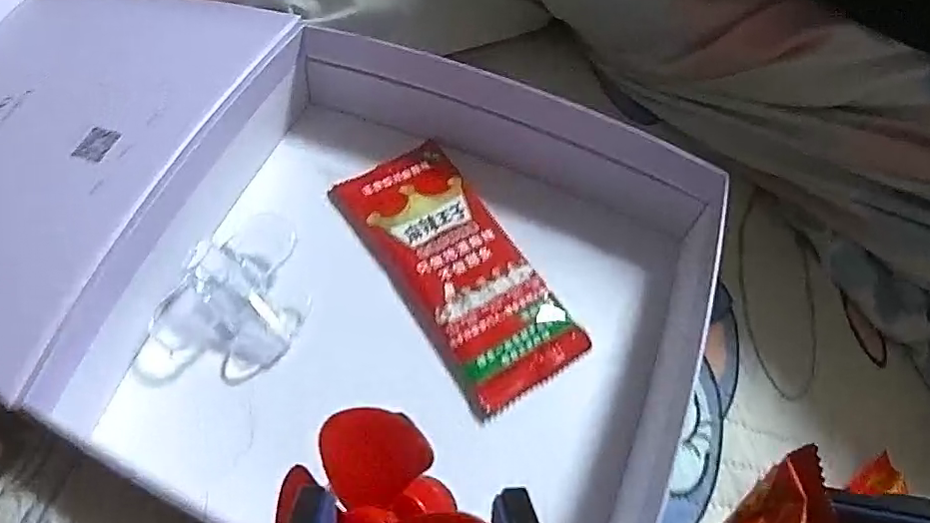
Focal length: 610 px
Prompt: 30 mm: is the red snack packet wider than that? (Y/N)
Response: Y

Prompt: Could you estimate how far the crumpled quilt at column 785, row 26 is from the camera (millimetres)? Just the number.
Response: 231

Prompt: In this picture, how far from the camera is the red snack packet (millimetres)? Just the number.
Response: 265

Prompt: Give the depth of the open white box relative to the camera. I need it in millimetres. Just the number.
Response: 252

